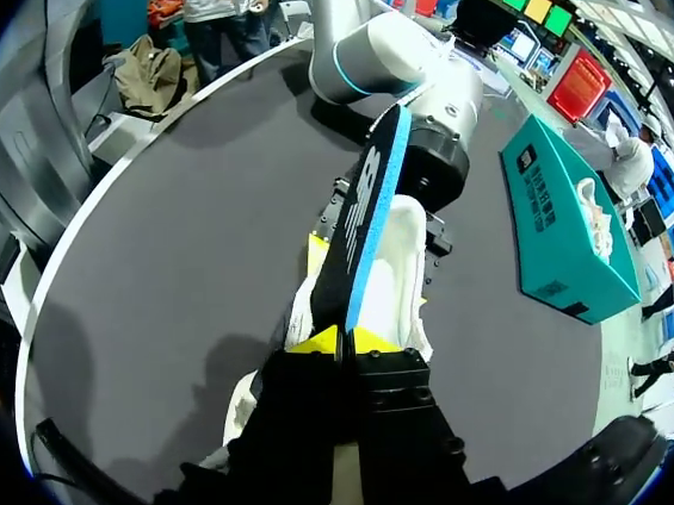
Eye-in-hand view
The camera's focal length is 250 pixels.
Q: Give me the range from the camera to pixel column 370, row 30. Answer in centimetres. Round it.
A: 21 cm.
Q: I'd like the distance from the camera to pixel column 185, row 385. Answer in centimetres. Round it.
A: 18 cm.
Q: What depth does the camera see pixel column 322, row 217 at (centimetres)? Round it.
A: 22 cm.
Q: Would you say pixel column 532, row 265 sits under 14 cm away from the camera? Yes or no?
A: No.
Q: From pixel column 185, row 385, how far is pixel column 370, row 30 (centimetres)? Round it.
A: 42 cm.
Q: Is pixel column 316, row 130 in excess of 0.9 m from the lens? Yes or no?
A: No.
